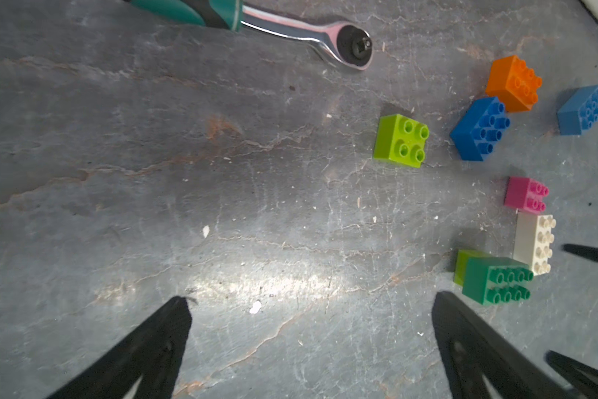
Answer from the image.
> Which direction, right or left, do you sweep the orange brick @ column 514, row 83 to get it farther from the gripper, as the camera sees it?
right
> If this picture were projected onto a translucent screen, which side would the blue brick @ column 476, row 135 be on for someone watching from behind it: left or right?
left
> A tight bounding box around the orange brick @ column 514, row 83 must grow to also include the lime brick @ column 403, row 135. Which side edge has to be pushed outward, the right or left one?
left
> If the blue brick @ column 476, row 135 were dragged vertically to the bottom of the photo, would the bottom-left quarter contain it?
no
